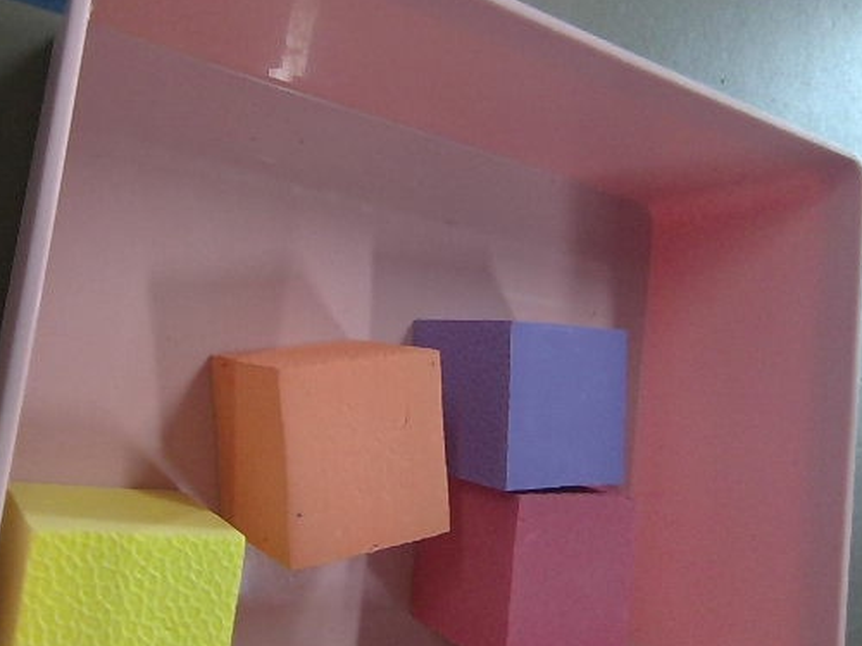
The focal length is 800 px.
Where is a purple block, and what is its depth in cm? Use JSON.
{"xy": [531, 390], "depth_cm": 29.2}
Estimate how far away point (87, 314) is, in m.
0.275
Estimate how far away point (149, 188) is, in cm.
28.9
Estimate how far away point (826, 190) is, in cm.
35.0
